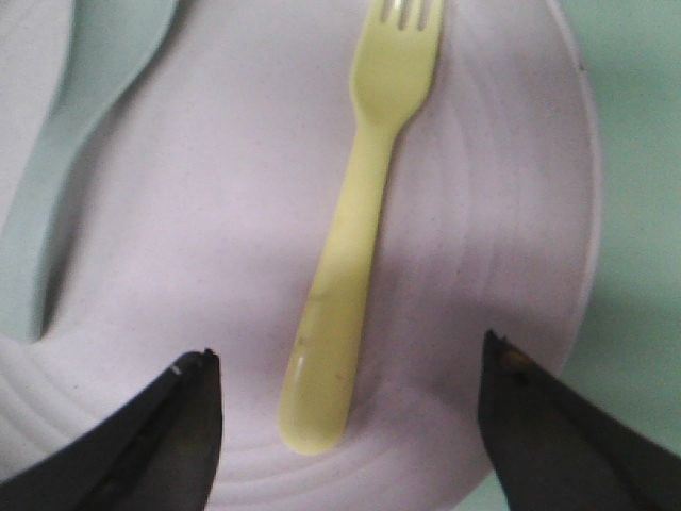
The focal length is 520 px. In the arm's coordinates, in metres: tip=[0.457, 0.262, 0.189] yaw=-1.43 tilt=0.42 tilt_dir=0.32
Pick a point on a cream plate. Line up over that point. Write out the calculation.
Cream plate: pixel (211, 175)
Spot straight below the gripper: (361, 353)
Offset right in the picture: about -0.049 m
Offset up in the picture: about 0.059 m
Picture right, in the arm's axes = (cos(yaw), sin(yaw)) = (cos(-1.43), sin(-1.43)) = (0.140, -0.990)
Picture up, in the arm's axes = (-sin(yaw), cos(yaw)) = (0.990, 0.140)
Move = offset right * picture right + offset up * picture up = -0.049 * (0.140, -0.990) + 0.059 * (0.990, 0.140) = (0.052, 0.057) m
New position = tip + move = (0.457, 0.262) + (0.052, 0.057) = (0.509, 0.319) m
Length of the move = sqrt(0.052^2 + 0.057^2) = 0.077 m
Lined up already (within 0.02 m)? 0.077 >= 0.02, so no
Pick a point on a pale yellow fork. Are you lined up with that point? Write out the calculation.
Pale yellow fork: pixel (396, 55)
Spot straight below the gripper: (361, 353)
Offset right in the picture: about 0.013 m
Offset up in the picture: about 0.094 m
Picture right, in the arm's axes = (cos(yaw), sin(yaw)) = (cos(-1.43), sin(-1.43)) = (0.140, -0.990)
Picture up, in the arm's axes = (-sin(yaw), cos(yaw)) = (0.990, 0.140)
Move = offset right * picture right + offset up * picture up = 0.013 * (0.140, -0.990) + 0.094 * (0.990, 0.140) = (0.095, 0.000) m
New position = tip + move = (0.457, 0.262) + (0.095, 0.000) = (0.552, 0.262) m
Length of the move = sqrt(0.095^2 + 0.000^2) = 0.095 m
Lined up (within 0.02 m)? 0.095 >= 0.02, so no
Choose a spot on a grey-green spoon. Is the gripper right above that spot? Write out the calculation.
Grey-green spoon: pixel (117, 36)
Spot straight below the gripper: (361, 353)
Offset right in the picture: about -0.078 m
Offset up in the picture: about 0.105 m
Picture right, in the arm's axes = (cos(yaw), sin(yaw)) = (cos(-1.43), sin(-1.43)) = (0.140, -0.990)
Picture up, in the arm's axes = (-sin(yaw), cos(yaw)) = (0.990, 0.140)
Move = offset right * picture right + offset up * picture up = -0.078 * (0.140, -0.990) + 0.105 * (0.990, 0.140) = (0.093, 0.092) m
New position = tip + move = (0.457, 0.262) + (0.093, 0.092) = (0.550, 0.354) m
Length of the move = sqrt(0.093^2 + 0.092^2) = 0.131 m
Lined up (within 0.02 m)? 0.131 >= 0.02, so no
